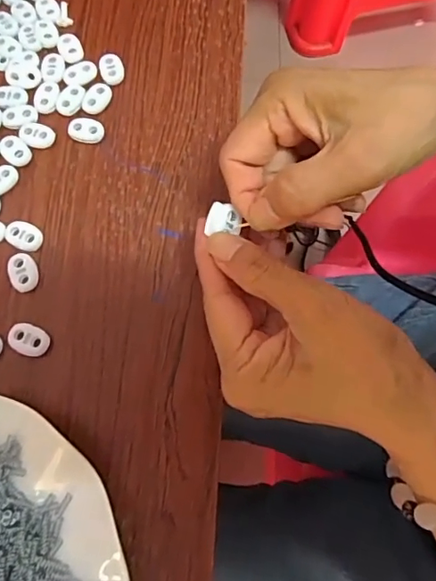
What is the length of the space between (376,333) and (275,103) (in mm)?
110

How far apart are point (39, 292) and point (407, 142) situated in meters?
0.205

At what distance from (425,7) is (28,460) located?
1.047m

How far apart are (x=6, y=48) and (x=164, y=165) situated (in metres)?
0.140

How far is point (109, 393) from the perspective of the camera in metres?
0.267

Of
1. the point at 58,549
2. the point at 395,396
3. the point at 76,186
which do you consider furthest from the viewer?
the point at 76,186

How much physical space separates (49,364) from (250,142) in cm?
15.7

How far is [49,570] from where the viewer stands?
0.768 feet

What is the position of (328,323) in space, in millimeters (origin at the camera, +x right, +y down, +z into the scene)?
(46, 13, 211)

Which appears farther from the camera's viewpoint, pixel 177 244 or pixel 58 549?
pixel 177 244

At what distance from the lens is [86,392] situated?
0.266m

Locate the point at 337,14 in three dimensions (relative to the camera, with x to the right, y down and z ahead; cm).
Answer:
(21.9, -50.6, 86.6)

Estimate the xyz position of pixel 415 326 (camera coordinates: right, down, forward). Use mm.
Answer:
(144, 25, 376)

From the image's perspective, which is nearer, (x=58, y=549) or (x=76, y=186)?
(x=58, y=549)

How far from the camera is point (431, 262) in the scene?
19.88 inches

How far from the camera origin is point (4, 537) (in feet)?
0.774

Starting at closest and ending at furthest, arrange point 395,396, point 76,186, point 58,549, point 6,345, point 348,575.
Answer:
point 395,396, point 58,549, point 6,345, point 76,186, point 348,575

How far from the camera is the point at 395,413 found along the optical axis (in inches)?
8.36

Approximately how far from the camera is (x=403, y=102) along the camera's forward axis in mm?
211

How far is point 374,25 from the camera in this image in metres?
0.944

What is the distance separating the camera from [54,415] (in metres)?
0.261
